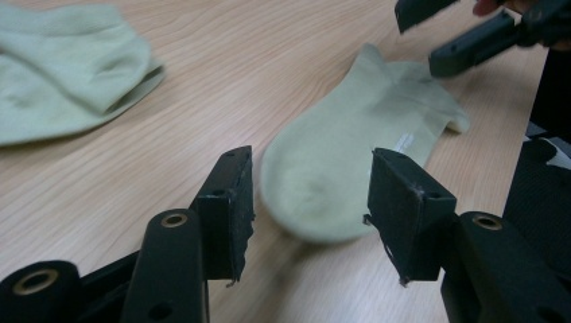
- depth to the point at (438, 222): 7.1cm
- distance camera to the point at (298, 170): 16.1cm
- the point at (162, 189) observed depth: 13.9cm
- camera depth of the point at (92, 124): 14.7cm
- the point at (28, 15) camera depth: 15.9cm
